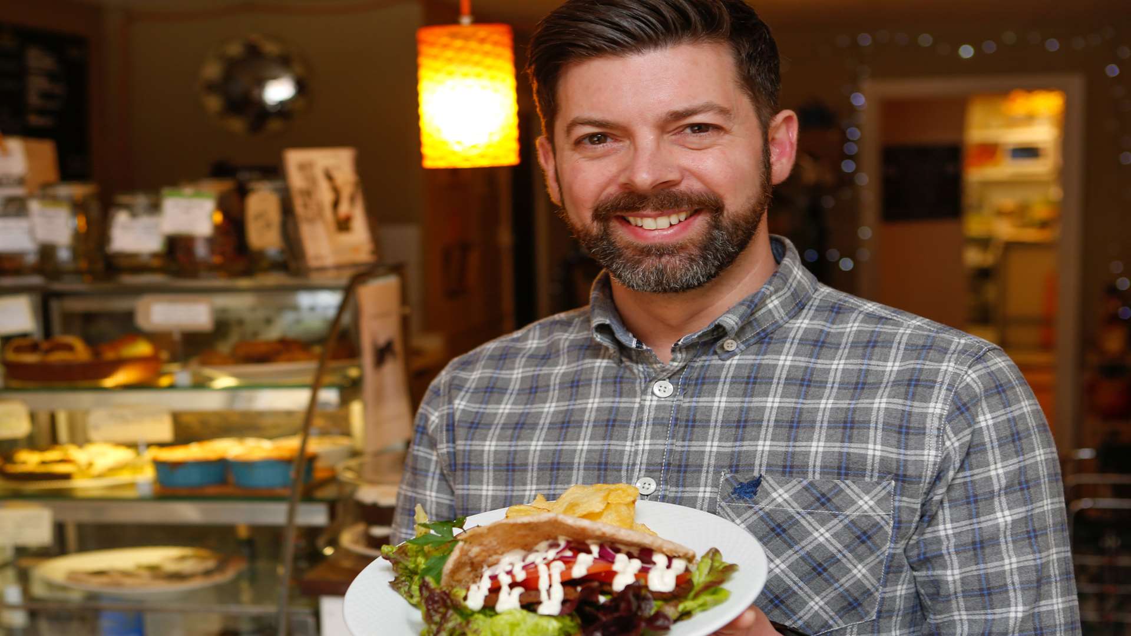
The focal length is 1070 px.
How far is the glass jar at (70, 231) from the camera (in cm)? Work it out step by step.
Edge pixels: (66, 183), (66, 278)
Physical size ≈ 24.2 cm
Size in pixels = 278 - 183 = 95 px
Distance = focal length × physical size / size in pixels = 1070 × 24.2 / 95 = 272.6 cm
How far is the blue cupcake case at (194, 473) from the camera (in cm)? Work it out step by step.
Edge pixels: (155, 475), (226, 472)
Physical size ≈ 16.5 cm
Size in pixels = √((226 - 155)² + (475 - 472)²) = 71 px
Distance = focal length × physical size / size in pixels = 1070 × 16.5 / 71 = 248.7 cm
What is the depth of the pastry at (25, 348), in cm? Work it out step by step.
Edge pixels: (3, 349), (40, 349)
Physical size ≈ 9.0 cm
Size in pixels = 40 - 3 = 37 px
Distance = focal length × physical size / size in pixels = 1070 × 9.0 / 37 = 260.3 cm
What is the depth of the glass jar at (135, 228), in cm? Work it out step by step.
Edge pixels: (135, 192), (135, 273)
Physical size ≈ 20.0 cm
Size in pixels = 273 - 192 = 81 px
Distance = focal length × physical size / size in pixels = 1070 × 20.0 / 81 = 264.2 cm
